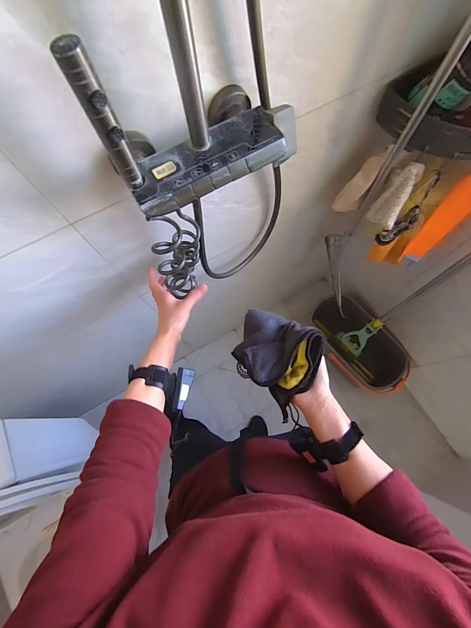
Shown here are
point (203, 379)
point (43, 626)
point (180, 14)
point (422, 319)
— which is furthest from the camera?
point (203, 379)

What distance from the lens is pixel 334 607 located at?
19.5cm

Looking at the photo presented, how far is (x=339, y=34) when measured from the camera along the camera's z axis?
1.302 feet

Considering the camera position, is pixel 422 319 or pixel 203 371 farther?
pixel 203 371

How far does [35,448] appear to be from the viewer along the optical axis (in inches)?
29.08

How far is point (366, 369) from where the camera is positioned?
1.284 meters

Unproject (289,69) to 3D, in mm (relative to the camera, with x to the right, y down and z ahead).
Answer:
(76, -343, 401)

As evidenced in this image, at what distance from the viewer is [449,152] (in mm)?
534

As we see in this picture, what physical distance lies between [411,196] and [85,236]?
2.208 ft

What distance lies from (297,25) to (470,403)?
1.248m

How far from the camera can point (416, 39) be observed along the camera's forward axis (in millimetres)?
461

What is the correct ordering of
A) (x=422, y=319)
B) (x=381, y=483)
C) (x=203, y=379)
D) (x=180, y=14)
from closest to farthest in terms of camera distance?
(x=180, y=14) < (x=381, y=483) < (x=422, y=319) < (x=203, y=379)

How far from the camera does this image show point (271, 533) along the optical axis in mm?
246

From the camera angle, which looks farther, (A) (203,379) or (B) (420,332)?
(A) (203,379)

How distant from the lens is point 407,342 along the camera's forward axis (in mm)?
1150

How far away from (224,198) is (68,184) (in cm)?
27.5

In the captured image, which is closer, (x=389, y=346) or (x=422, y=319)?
(x=422, y=319)

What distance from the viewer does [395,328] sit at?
1.171 meters

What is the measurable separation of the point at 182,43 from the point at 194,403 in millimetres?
1296

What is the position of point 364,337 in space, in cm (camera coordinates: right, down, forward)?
(49.2, 8.9, 108.9)

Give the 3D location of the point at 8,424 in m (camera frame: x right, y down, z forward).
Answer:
(-0.558, 0.273, 0.702)

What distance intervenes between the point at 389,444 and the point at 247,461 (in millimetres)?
1158

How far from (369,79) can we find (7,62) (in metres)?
0.522
